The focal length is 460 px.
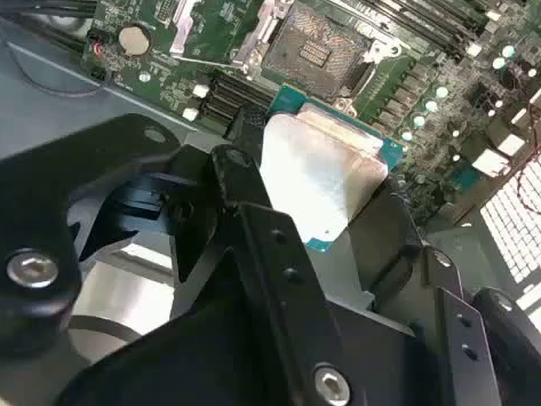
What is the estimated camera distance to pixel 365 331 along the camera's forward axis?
85mm

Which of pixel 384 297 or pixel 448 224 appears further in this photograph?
pixel 448 224

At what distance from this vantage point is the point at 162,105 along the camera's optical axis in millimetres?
340

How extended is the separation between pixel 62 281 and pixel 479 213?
0.33 m

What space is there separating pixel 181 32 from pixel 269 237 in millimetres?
211

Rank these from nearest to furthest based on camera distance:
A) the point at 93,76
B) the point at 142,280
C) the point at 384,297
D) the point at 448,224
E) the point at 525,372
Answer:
the point at 525,372 < the point at 384,297 < the point at 93,76 < the point at 448,224 < the point at 142,280

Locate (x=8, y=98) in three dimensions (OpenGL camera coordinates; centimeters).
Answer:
(-15.6, 6.2, -27.1)

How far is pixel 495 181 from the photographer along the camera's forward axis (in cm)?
33.1

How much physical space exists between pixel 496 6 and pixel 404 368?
28.2 centimetres

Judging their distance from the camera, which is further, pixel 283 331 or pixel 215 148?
pixel 215 148

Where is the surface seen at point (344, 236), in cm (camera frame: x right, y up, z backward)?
(5.6, -2.5, -34.1)

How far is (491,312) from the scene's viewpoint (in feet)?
0.35

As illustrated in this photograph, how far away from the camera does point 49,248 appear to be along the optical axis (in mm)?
65

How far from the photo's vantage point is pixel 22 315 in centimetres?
5.7

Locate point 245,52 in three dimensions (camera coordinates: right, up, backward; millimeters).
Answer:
(-17, 102, -302)

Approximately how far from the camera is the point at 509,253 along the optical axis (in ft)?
0.97

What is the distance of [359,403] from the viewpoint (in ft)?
0.20

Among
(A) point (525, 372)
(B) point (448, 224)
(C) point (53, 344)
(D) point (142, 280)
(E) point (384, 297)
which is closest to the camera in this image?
(C) point (53, 344)

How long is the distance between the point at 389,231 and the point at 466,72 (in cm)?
22.8

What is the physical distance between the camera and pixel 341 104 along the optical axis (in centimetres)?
32.6

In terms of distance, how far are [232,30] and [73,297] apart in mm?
273

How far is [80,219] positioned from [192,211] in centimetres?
3.0

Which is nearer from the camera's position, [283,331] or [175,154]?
[283,331]
